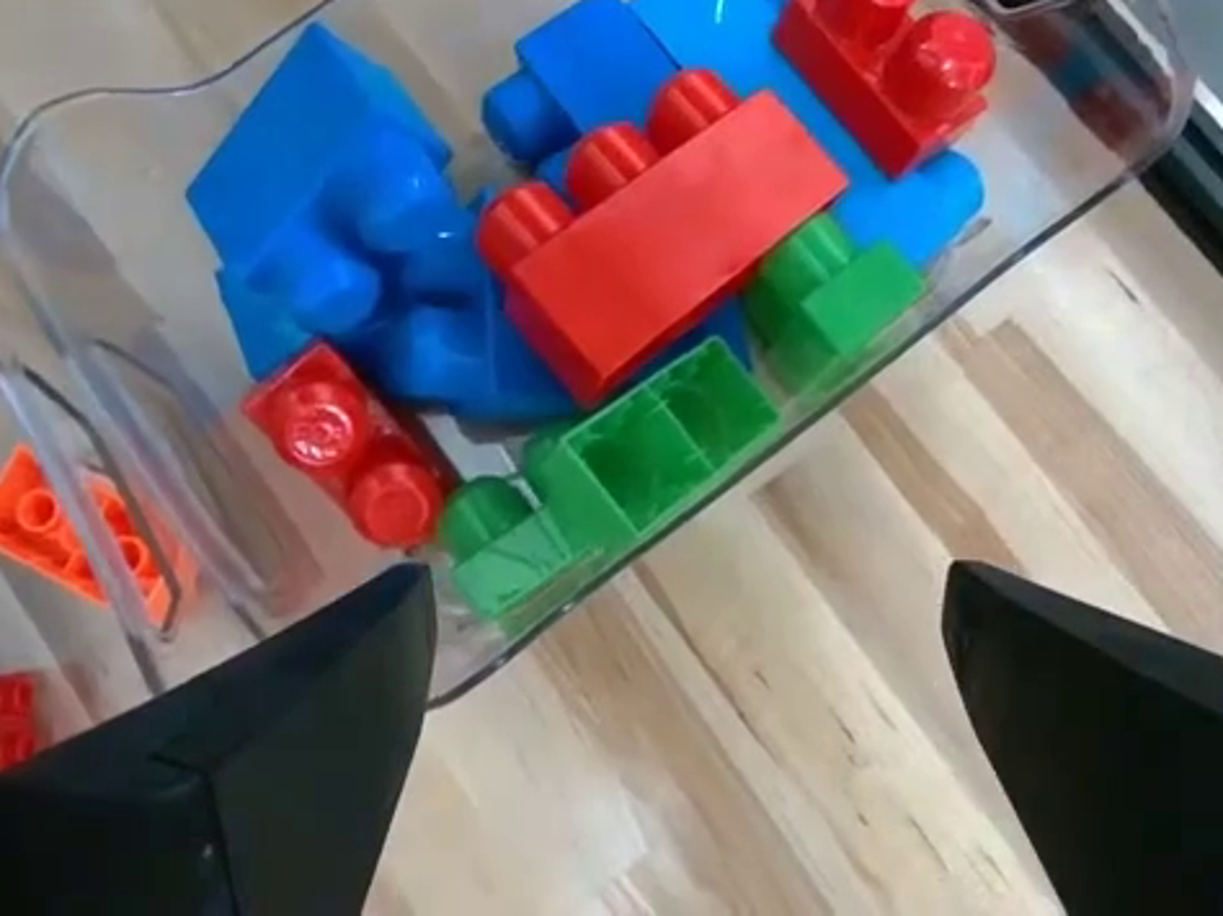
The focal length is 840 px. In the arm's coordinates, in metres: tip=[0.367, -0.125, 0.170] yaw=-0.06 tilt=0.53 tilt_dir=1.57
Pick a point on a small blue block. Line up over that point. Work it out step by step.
Small blue block: at (594, 73)
Going straight down, the gripper lands at: (668, 598)
Error right in the image ~ -0.023 m
Error up in the image ~ 0.167 m
Image right, in the arm's axes = (cos(yaw), sin(yaw)) = (cos(-0.06), sin(-0.06)) = (0.998, -0.060)
Image up, in the arm's axes = (-sin(yaw), cos(yaw)) = (0.060, 0.998)
Move = error right * image right + error up * image up = -0.023 * (0.998, -0.060) + 0.167 * (0.060, 0.998) = (-0.013, 0.168) m
Goal = tip + move = (0.367, -0.125) + (-0.013, 0.168) = (0.354, 0.043) m
Length of the move = sqrt((-0.013)**2 + 0.168**2) = 0.169 m
Lined up already (within 0.02 m)? 0.169 >= 0.02, so no
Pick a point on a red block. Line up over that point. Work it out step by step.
Red block: at (697, 192)
Going straight down, the gripper lands at: (668, 598)
Error right in the image ~ 0.007 m
Error up in the image ~ 0.109 m
Image right, in the arm's axes = (cos(yaw), sin(yaw)) = (cos(-0.06), sin(-0.06)) = (0.998, -0.060)
Image up, in the arm's axes = (-sin(yaw), cos(yaw)) = (0.060, 0.998)
Move = error right * image right + error up * image up = 0.007 * (0.998, -0.060) + 0.109 * (0.060, 0.998) = (0.014, 0.108) m
Goal = tip + move = (0.367, -0.125) + (0.014, 0.108) = (0.381, -0.017) m
Length of the move = sqrt(0.014**2 + 0.108**2) = 0.109 m
Lined up already (within 0.02 m)? 0.109 >= 0.02, so no
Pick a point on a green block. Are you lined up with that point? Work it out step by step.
Green block: at (824, 298)
Going straight down, the gripper lands at: (668, 598)
Error right in the image ~ 0.041 m
Error up in the image ~ 0.080 m
Image right, in the arm's axes = (cos(yaw), sin(yaw)) = (cos(-0.06), sin(-0.06)) = (0.998, -0.060)
Image up, in the arm's axes = (-sin(yaw), cos(yaw)) = (0.060, 0.998)
Move = error right * image right + error up * image up = 0.041 * (0.998, -0.060) + 0.080 * (0.060, 0.998) = (0.046, 0.077) m
Goal = tip + move = (0.367, -0.125) + (0.046, 0.077) = (0.413, -0.048) m
Length of the move = sqrt(0.046**2 + 0.077**2) = 0.090 m
Lined up (within 0.02 m)? 0.090 >= 0.02, so no
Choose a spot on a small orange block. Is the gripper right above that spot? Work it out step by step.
Small orange block: at (21, 525)
Going straight down, the gripper lands at: (668, 598)
Error right in the image ~ -0.202 m
Error up in the image ~ 0.022 m
Image right, in the arm's axes = (cos(yaw), sin(yaw)) = (cos(-0.06), sin(-0.06)) = (0.998, -0.060)
Image up, in the arm's axes = (-sin(yaw), cos(yaw)) = (0.060, 0.998)
Move = error right * image right + error up * image up = -0.202 * (0.998, -0.060) + 0.022 * (0.060, 0.998) = (-0.200, 0.034) m
Goal = tip + move = (0.367, -0.125) + (-0.200, 0.034) = (0.167, -0.091) m
Length of the move = sqrt((-0.200)**2 + 0.034**2) = 0.203 m
Lined up (within 0.02 m)? 0.203 >= 0.02, so no
